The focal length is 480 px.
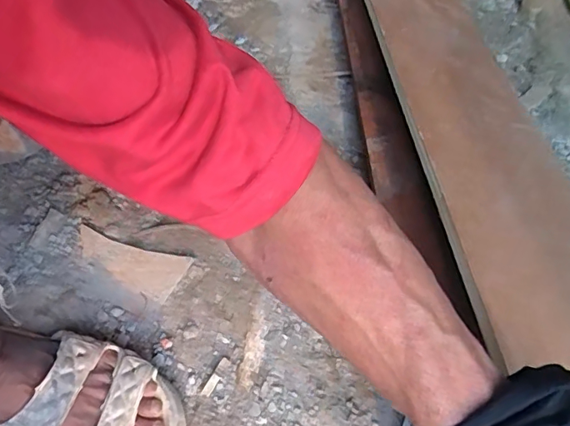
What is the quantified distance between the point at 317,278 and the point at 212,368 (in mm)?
297

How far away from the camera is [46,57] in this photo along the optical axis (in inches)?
6.98

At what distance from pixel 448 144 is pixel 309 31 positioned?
1.673ft

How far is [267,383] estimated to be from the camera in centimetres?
48.9

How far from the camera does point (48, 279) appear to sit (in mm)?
553

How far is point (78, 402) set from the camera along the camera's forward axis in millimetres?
424

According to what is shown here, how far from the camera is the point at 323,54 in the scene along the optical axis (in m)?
0.888

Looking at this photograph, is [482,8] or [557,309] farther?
[482,8]

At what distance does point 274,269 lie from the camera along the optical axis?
0.257m

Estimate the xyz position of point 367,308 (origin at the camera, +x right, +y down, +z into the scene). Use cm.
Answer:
(4.2, 4.9, 24.2)

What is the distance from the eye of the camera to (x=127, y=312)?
53.8cm

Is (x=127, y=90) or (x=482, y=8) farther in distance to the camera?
(x=482, y=8)

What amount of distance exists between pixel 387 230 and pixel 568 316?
0.300 meters

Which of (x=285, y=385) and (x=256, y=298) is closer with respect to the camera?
(x=285, y=385)

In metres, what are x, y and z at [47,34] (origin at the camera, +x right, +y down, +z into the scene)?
(-0.087, -0.065, 0.174)

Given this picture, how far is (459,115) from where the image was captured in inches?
24.88

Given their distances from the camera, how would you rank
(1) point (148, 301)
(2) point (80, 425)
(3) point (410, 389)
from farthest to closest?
(1) point (148, 301) → (2) point (80, 425) → (3) point (410, 389)

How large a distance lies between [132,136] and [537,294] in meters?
0.397

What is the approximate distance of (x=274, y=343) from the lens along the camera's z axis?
51.6cm

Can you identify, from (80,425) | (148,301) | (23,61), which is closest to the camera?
(23,61)

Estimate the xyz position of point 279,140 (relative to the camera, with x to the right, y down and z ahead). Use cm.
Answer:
(-0.3, -3.6, 23.3)

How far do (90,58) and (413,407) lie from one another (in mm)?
222
